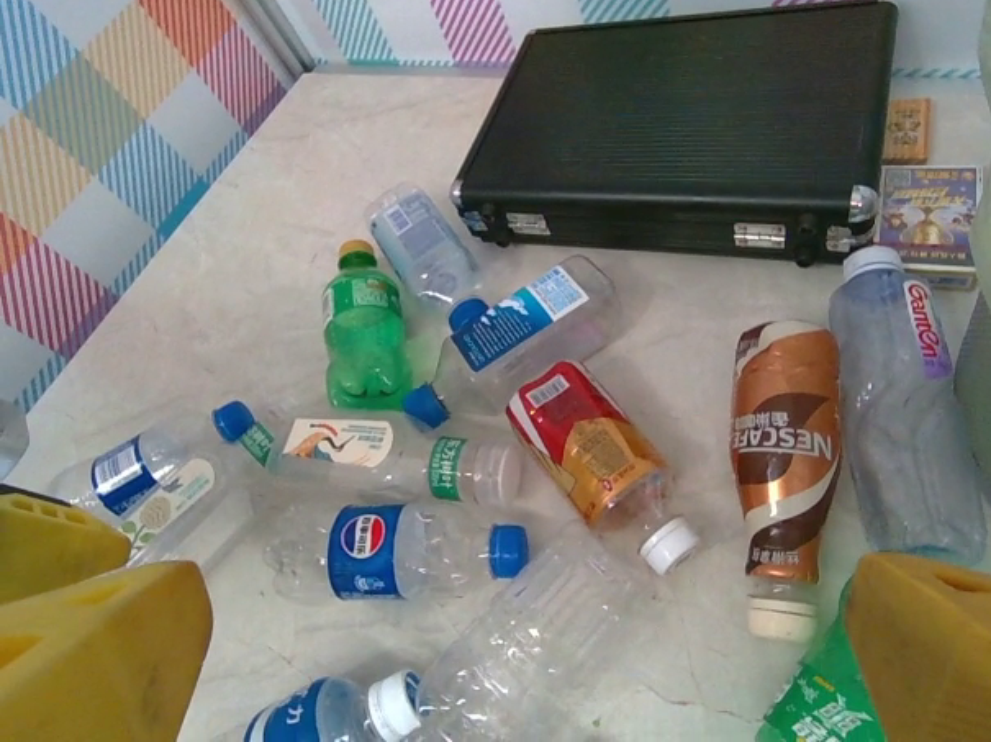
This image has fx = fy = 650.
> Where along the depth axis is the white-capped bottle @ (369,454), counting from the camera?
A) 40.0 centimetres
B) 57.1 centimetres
A)
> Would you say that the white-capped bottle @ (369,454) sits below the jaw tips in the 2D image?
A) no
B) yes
A)
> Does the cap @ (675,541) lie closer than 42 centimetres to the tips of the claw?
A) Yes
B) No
A)
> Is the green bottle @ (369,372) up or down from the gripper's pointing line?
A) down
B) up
A)
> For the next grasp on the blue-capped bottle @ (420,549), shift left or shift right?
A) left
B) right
A)
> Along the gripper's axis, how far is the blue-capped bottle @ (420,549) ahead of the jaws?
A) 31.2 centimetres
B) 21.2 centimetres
B)
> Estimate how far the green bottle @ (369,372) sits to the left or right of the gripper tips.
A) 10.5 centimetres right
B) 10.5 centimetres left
B)
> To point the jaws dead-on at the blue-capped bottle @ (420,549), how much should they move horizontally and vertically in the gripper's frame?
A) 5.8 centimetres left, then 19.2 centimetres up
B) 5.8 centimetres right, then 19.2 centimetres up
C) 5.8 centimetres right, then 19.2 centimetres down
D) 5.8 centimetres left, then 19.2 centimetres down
D)
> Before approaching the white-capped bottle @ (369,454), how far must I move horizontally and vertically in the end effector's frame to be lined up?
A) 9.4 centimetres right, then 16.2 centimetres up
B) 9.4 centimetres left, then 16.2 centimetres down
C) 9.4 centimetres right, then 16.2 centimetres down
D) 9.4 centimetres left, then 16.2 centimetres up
B)
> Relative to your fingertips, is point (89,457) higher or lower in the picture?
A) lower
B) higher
B)
